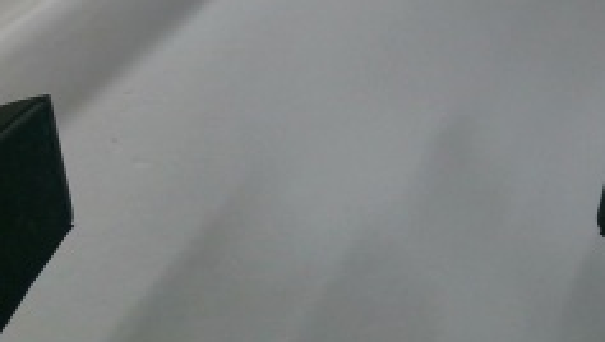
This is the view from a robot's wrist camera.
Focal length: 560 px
I want to know how far point <412, 8> is from point <545, 95>. Use cm. Between point <412, 8> and point <545, 95>, the distance is 4.6 centimetres.
Depth reading at point <458, 139> (cm)? Relative to the camera, point <458, 139> sits at a depth of 14.6 centimetres.
i need the depth for point <419, 284>
Use cm. Point <419, 284> lies at roughly 12.9 centimetres from the camera.
